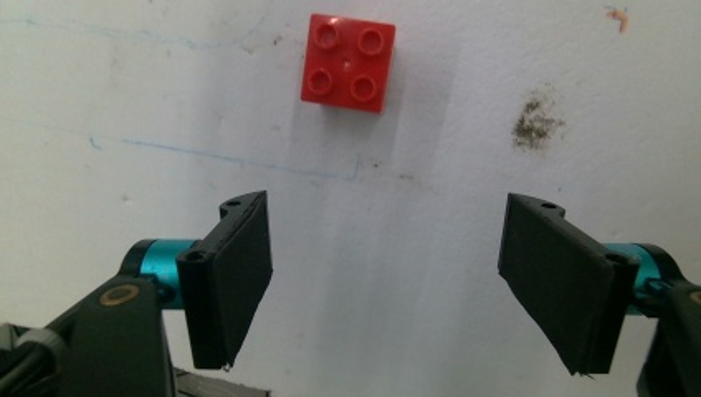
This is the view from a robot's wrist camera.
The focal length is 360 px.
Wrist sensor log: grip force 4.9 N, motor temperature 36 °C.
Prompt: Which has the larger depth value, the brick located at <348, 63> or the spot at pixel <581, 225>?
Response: spot at pixel <581, 225>

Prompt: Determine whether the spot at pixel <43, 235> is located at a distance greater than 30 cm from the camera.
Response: no

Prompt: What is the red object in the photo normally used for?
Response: It is a toy block used for building things by snapping it onto other blocks.

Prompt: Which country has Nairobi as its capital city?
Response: Kenya

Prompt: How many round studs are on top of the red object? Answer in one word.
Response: Four

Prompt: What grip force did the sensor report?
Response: 4.9 N

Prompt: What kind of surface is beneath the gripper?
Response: A white surface with marks and smudges

